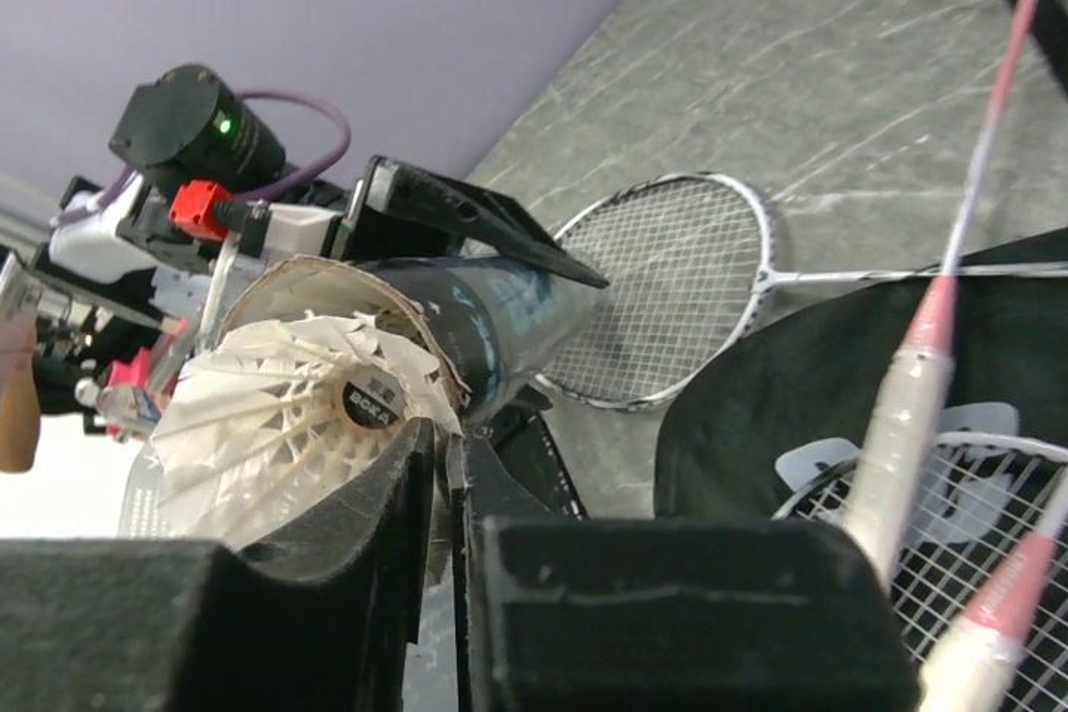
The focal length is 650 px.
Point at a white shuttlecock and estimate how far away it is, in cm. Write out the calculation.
Location: (294, 401)
Opposite edges: (163, 479), (414, 344)
Size in the image = √((414 − 163)² + (479 − 344)²) = 285 px
Physical size ≈ 7.1 cm
Depth = focal length × physical size / size in the image = 650 × 7.1 / 285 = 16.2 cm
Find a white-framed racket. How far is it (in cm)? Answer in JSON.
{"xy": [678, 238], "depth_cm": 50.8}
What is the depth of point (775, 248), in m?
0.444
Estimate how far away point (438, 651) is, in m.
0.528
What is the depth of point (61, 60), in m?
0.617
